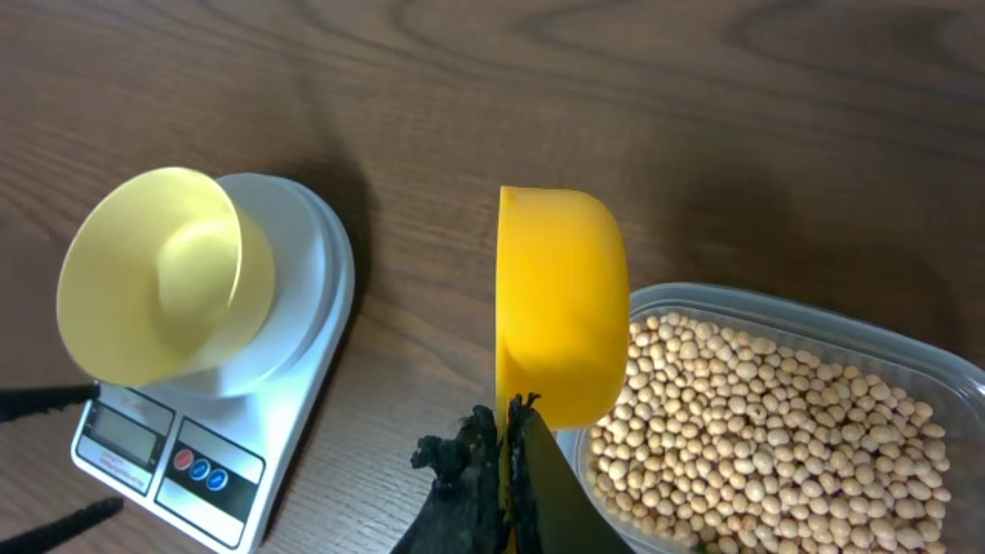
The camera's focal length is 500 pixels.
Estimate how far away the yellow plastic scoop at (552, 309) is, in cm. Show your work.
Physical size ≈ 3.1 cm
Edges: (497, 307), (627, 312)
Size in the image = sqrt((627 - 497)^2 + (312 - 307)^2) = 130 px
Depth = focal length * physical size / size in the image = 500 * 3.1 / 130 = 11.9 cm
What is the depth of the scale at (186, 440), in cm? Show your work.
Physical size ≈ 21.5 cm
Edges: (151, 510), (328, 207)
Size in the image = sqrt((328 - 151)^2 + (510 - 207)^2) = 351 px
Depth = focal length * physical size / size in the image = 500 * 21.5 / 351 = 30.6 cm
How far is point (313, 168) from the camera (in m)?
0.355
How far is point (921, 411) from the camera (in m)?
0.201
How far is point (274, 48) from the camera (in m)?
0.394
